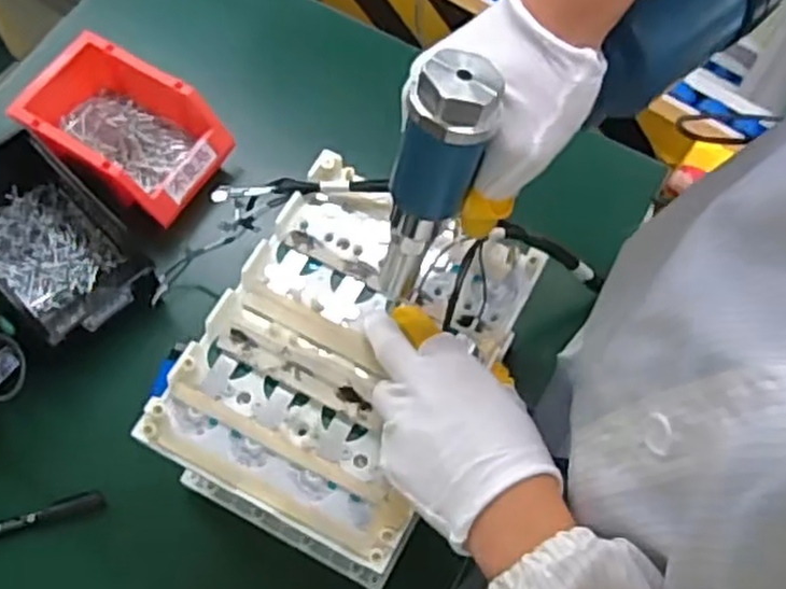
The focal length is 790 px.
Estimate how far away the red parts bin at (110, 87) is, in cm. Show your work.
Edge pixels: (50, 64), (208, 183)
Physical size ~ 17.2 cm
Size in the image = sqrt((208 - 50)**2 + (183 - 64)**2) = 198 px
Distance = focal length * physical size / size in the image = 790 * 17.2 / 198 = 68.6 cm
